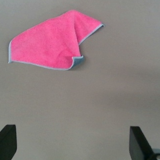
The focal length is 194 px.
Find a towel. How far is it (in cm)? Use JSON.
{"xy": [51, 43], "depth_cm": 55.7}
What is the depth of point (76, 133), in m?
0.625
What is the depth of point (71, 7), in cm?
54.6
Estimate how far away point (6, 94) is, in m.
0.596
